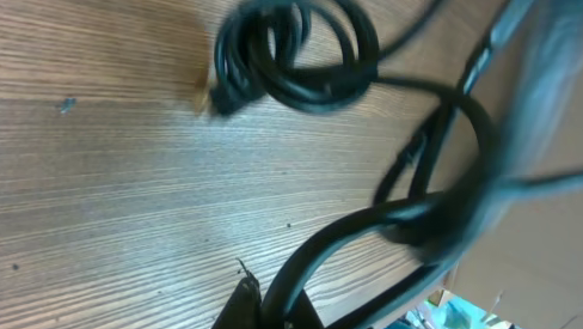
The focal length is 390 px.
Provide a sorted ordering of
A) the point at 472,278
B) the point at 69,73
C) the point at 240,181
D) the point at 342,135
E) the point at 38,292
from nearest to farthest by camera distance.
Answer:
1. the point at 69,73
2. the point at 38,292
3. the point at 240,181
4. the point at 342,135
5. the point at 472,278

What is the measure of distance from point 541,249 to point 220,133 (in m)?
0.782

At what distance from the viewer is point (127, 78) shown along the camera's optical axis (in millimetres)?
231

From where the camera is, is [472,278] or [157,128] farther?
[472,278]

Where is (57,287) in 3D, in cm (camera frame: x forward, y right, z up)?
(24.3, -15.2, -8.0)

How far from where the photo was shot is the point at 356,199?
19.11 inches

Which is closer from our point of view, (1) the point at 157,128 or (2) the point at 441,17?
(1) the point at 157,128

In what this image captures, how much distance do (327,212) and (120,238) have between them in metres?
0.245

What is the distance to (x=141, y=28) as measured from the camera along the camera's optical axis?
0.227m

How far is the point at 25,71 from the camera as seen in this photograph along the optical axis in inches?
7.54

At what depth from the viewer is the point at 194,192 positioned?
0.298 metres

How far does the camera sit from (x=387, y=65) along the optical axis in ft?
1.423

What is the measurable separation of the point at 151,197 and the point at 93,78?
93 mm

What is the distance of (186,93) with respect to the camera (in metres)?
0.265

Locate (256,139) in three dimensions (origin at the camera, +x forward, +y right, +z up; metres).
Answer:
(0.327, -0.030, 0.021)

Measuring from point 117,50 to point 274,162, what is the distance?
0.170 metres

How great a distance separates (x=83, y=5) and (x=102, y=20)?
1.2 cm

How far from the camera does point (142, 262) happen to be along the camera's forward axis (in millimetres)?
285

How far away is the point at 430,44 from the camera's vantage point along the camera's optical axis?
1.603 ft

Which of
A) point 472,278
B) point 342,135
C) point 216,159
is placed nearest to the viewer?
point 216,159

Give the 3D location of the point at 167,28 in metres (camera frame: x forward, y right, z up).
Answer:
(0.239, -0.078, 0.086)

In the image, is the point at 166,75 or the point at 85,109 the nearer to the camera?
the point at 85,109

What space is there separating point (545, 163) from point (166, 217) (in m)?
0.783
